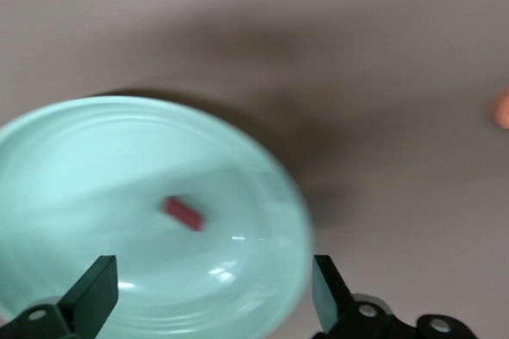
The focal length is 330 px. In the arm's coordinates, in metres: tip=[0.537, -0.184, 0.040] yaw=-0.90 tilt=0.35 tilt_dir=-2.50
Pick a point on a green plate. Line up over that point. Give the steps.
Green plate: pixel (67, 186)
Where the gripper would land: (219, 215)
Error right in the picture ≈ -0.086 m
Error up in the picture ≈ 0.021 m
Picture right, in the arm's axes = (cos(yaw), sin(yaw)) = (cos(-0.90), sin(-0.90)) = (0.622, -0.783)
Picture up, in the arm's axes = (-sin(yaw), cos(yaw)) = (0.783, 0.622)
Move = error right * picture right + error up * picture up = -0.086 * (0.622, -0.783) + 0.021 * (0.783, 0.622) = (-0.037, 0.080) m
New position = tip + move = (0.537, -0.184) + (-0.037, 0.080) = (0.500, -0.104) m
Distance to move = sqrt((-0.037)^2 + 0.080^2) = 0.088 m
Already lined up (within 0.02 m)? 0.088 >= 0.02, so no
